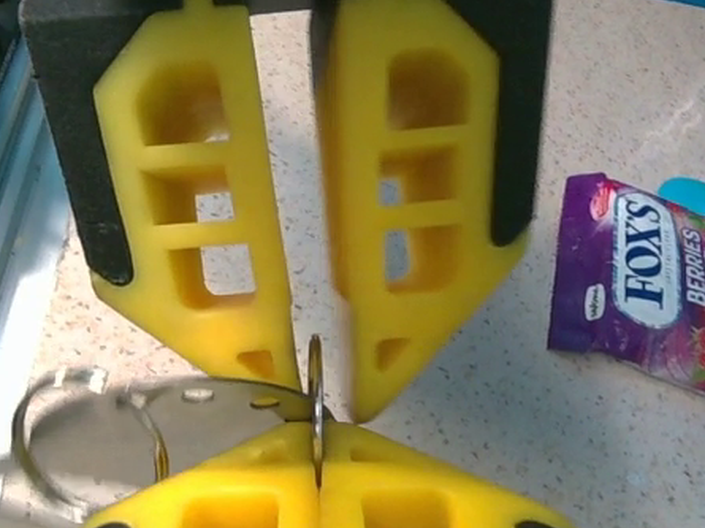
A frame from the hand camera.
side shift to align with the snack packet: right: 7.9 inches
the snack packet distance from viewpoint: 13.1 inches
